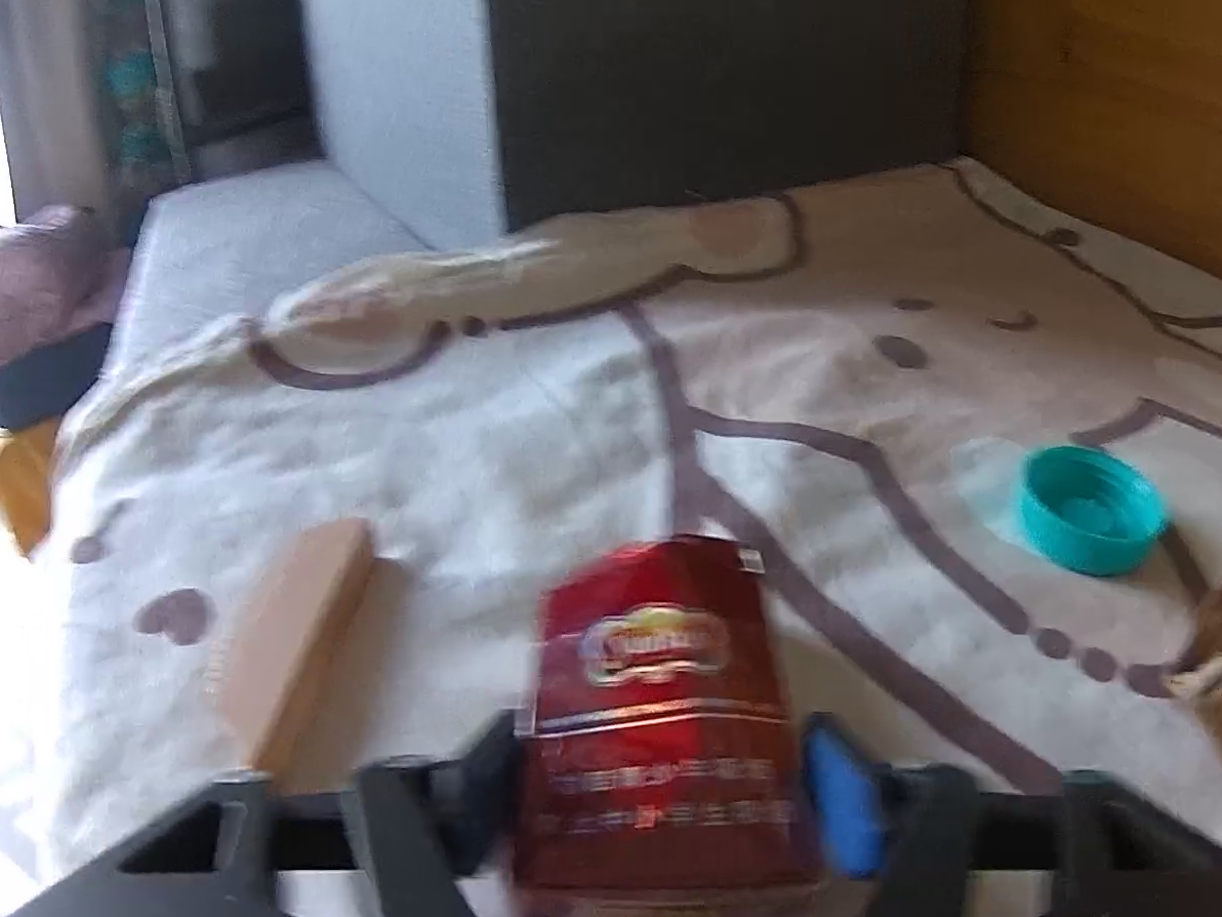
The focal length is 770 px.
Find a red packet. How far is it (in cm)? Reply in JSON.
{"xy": [665, 813], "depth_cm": 12.0}
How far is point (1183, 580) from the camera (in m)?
0.207
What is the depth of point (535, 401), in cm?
28.3
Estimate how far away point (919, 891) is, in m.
0.070
